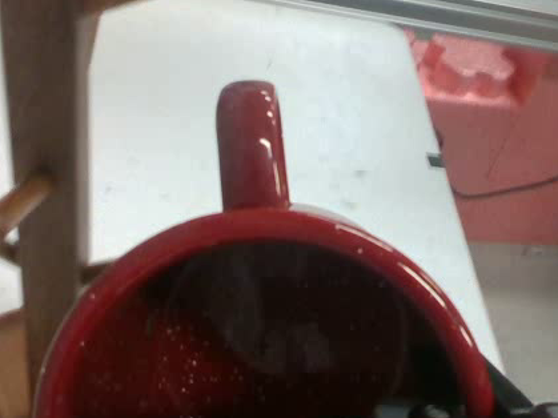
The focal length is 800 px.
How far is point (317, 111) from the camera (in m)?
0.69
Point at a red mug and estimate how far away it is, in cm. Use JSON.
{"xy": [263, 318], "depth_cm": 19.9}
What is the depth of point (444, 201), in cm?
64.3
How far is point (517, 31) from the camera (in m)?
1.07
